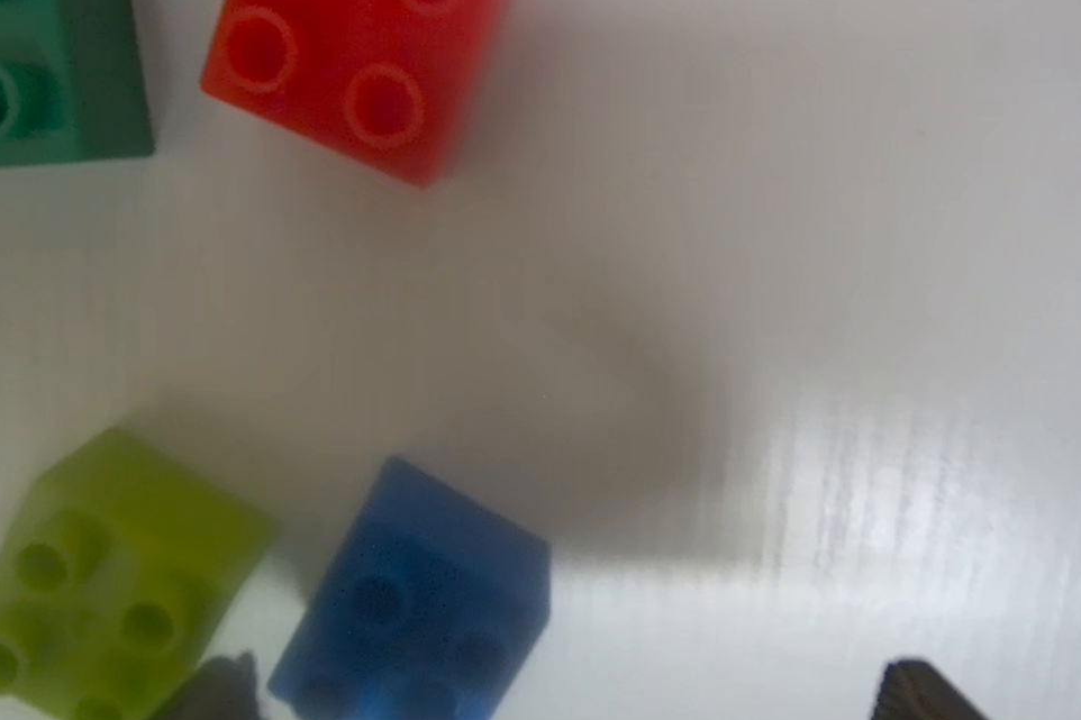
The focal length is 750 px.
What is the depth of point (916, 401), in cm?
12.5
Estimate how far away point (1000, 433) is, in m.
0.126
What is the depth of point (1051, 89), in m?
0.116
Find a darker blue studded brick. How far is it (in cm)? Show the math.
Position in the image: (426, 614)
Endpoints: (326, 576), (512, 676)
Apparent size = sqrt((512 - 326)**2 + (676 - 576)**2) = 211 px
Actual size ~ 3.0 cm
Distance = focal length * actual size / apparent size = 750 * 3.0 / 211 = 10.7 cm
